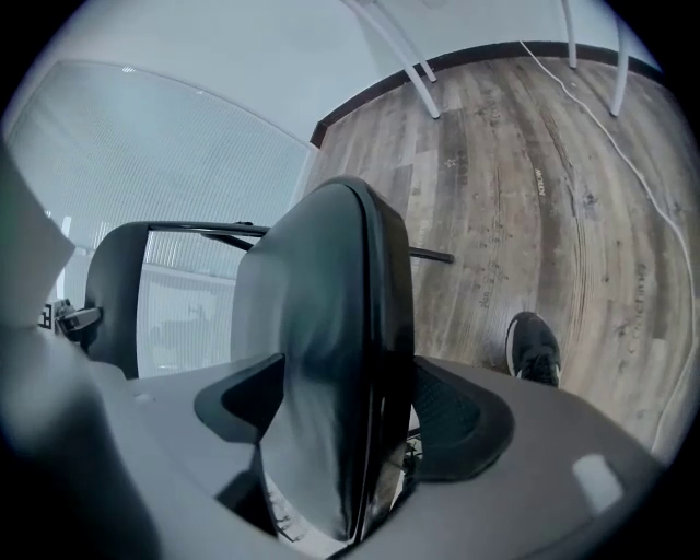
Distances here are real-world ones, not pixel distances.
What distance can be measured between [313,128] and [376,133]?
2.338 feet

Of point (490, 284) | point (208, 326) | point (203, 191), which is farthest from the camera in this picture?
point (208, 326)

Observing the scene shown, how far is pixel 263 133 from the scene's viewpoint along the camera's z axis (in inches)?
32.36

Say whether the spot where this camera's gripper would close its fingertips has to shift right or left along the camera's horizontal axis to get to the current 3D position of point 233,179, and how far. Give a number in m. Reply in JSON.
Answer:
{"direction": "left", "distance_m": 0.680}

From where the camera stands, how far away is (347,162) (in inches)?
32.66

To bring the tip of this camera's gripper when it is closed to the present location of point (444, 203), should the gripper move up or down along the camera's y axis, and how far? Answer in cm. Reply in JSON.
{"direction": "up", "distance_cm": 28.4}

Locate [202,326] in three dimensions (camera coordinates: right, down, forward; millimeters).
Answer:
(-862, 284, 768)

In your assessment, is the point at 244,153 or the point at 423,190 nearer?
the point at 423,190

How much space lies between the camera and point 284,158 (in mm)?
971

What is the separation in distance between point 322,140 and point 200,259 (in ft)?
4.16

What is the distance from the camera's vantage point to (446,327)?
39.2 cm

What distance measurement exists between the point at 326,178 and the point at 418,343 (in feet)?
3.33

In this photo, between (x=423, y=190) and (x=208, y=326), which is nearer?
(x=423, y=190)

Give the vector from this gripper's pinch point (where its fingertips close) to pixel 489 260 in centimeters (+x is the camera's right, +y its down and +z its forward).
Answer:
(36.3, -9.8, 23.7)

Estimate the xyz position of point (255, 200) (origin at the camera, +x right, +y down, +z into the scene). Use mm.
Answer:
(-585, -488, 900)

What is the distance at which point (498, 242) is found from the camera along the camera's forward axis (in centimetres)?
33.2

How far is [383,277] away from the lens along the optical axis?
9.8cm

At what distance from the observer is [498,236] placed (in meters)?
0.33

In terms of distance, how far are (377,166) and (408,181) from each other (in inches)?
8.24

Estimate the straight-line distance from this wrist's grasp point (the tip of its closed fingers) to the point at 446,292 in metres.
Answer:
0.41

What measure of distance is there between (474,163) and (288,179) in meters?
1.09

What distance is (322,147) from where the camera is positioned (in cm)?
111.3

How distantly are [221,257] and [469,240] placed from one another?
3.768 ft

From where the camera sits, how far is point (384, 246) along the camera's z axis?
101mm

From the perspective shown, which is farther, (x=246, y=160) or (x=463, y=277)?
(x=246, y=160)

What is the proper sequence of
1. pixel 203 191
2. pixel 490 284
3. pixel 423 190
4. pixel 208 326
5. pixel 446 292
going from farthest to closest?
pixel 208 326 → pixel 203 191 → pixel 423 190 → pixel 446 292 → pixel 490 284

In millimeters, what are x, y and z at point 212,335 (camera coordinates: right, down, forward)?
(-830, 347, 811)
